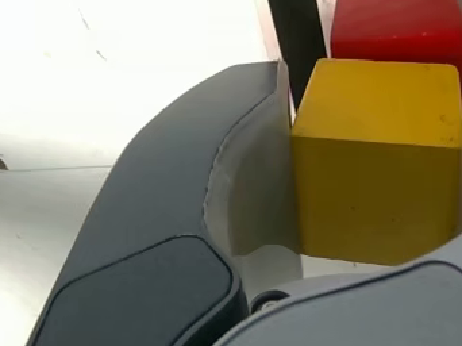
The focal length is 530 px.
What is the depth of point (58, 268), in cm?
32.2
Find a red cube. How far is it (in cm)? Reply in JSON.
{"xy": [407, 20], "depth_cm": 15.7}
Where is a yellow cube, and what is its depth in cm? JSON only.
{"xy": [377, 131], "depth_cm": 11.7}
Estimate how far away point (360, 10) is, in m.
0.169
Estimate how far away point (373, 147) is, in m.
0.115
